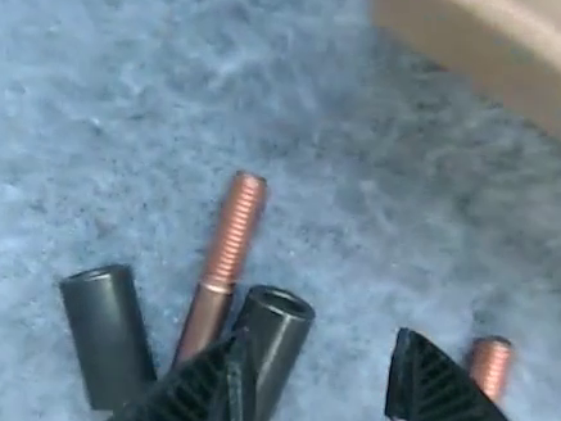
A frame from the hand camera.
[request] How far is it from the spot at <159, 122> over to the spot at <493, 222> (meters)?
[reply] 0.088 m.
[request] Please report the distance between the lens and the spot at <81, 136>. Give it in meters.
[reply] 0.155 m.
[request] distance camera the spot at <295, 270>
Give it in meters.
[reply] 0.150 m.
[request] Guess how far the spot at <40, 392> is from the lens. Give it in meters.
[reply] 0.165 m.
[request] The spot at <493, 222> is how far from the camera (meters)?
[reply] 0.141 m.
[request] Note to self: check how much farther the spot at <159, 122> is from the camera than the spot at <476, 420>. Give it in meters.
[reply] 0.057 m.
